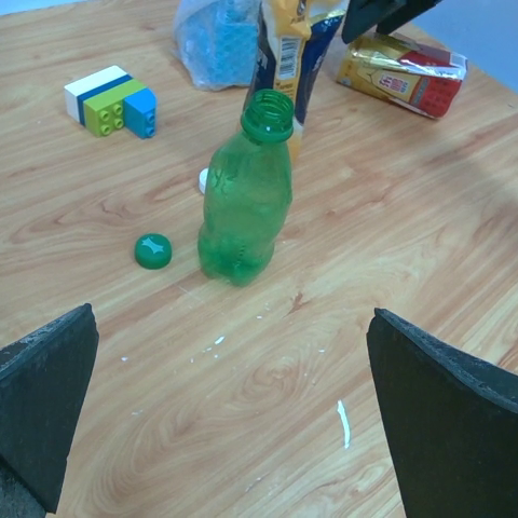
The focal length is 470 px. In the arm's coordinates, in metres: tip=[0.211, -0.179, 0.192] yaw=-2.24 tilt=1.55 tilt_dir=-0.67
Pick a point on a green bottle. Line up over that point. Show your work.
Green bottle: pixel (246, 194)
Where the gripper would land: (193, 469)
Offset right in the picture ≈ 0.018 m
Offset up in the picture ≈ 0.138 m
Picture right, in the arm's axes = (cos(yaw), sin(yaw)) = (cos(-2.24), sin(-2.24)) = (-0.620, -0.784)
Picture up, in the arm's axes = (-sin(yaw), cos(yaw)) = (0.784, -0.620)
Move = offset right × picture right + offset up × picture up = 0.018 × (-0.620, -0.784) + 0.138 × (0.784, -0.620) = (0.097, -0.100) m
Target = tip + move = (0.211, -0.179) + (0.097, -0.100) = (0.308, -0.279) m
Length of the move = √(0.097² + (-0.100)²) = 0.139 m
Lined up before moving (within 0.02 m)? 0.139 ≥ 0.02, so no
